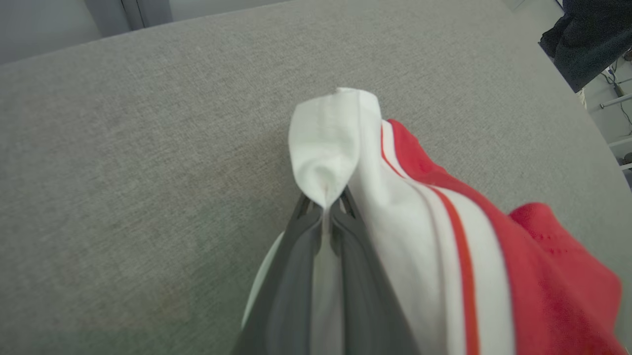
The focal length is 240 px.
How far back from the lens is the point at <53, 223>? Use a full sentence.
The camera sees the point at <53, 223> at a depth of 9.0 cm.

I want to know how far the point at <253, 224> is from the camera. Use a full sentence.
The camera depth at the point at <253, 224> is 10.9 cm.

Let me know the depth of the point at <484, 70>. Use a full sentence.
The camera's distance to the point at <484, 70> comes out to 26.7 cm.

Depth of the point at <460, 81> from the viewer? Use a full sentence.
The distance between the lens and the point at <460, 81> is 23.5 cm.

Estimate the distance between the camera and the point at <489, 105>. Use a full sentence.
The point at <489, 105> lies at roughly 24.2 cm from the camera.

